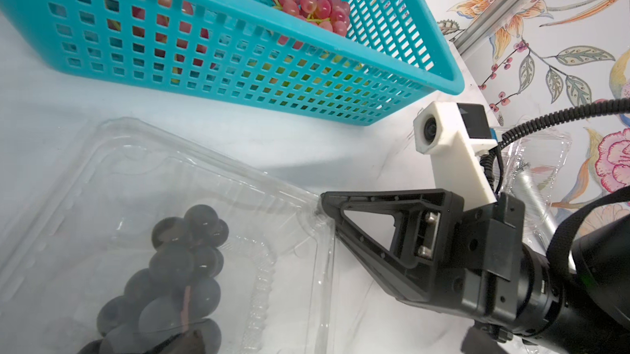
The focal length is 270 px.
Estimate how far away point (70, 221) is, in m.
0.146
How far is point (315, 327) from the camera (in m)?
0.194
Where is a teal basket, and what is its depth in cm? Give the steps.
Location: (245, 84)
Edges: (28, 42), (447, 42)
Apparent span = 447 - 28 = 419 px
Actual span ≈ 31.9 cm
Depth = focal length × actual span / apparent span = 270 × 31.9 / 419 = 20.6 cm
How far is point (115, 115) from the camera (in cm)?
18.0
